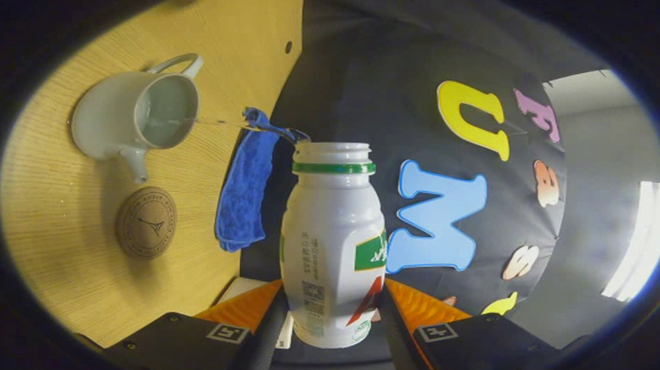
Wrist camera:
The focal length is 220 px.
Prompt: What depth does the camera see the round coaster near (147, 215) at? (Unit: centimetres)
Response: 14.7 cm or so.

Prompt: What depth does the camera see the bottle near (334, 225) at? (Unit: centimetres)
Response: 9.3 cm or so.

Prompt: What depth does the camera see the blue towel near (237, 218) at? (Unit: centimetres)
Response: 33.6 cm or so.

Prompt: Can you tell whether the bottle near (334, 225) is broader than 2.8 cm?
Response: Yes.

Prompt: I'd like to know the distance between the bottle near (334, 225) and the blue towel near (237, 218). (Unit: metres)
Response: Around 0.287 m.

